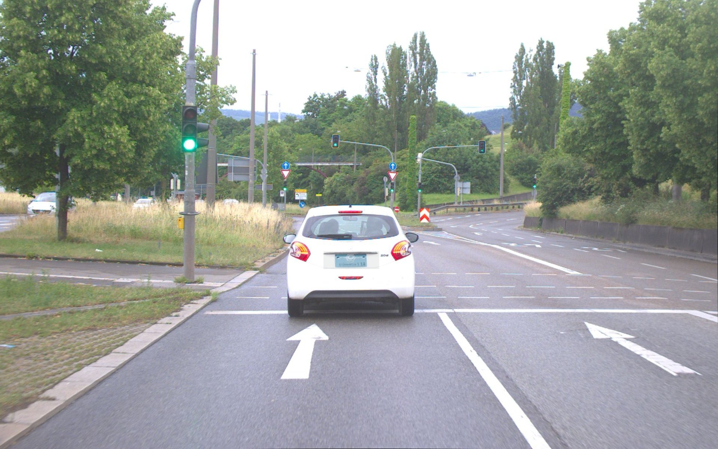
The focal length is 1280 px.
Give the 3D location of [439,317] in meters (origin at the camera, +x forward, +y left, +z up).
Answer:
(16.22, -1.05, -1.22)

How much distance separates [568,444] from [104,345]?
6.11 metres

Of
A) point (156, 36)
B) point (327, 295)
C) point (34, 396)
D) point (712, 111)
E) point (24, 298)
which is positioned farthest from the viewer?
point (712, 111)

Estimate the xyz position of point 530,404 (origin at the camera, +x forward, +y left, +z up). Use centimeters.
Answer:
(952, -129, -136)

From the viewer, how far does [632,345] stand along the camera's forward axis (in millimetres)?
13124

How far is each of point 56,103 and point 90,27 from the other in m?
2.00

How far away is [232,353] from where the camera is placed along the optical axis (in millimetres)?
12696

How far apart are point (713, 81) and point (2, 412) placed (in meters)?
35.2

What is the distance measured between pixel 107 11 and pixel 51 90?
97.8 inches

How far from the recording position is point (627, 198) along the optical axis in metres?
62.9

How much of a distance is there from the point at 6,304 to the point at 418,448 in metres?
9.36

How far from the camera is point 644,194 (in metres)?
62.9

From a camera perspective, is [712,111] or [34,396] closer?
[34,396]

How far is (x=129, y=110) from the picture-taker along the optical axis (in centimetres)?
3091

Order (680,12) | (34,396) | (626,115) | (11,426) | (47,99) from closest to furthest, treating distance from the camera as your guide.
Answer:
1. (11,426)
2. (34,396)
3. (47,99)
4. (680,12)
5. (626,115)

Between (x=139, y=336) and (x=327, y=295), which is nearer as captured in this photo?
(x=139, y=336)

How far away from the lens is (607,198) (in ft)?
236

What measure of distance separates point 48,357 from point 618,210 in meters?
53.0

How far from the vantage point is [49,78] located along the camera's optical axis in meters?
30.0

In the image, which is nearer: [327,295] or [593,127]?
[327,295]

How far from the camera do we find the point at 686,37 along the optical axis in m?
48.7

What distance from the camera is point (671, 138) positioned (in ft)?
163

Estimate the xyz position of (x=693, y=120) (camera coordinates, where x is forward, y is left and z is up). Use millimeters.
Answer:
(41205, -10841, 3176)
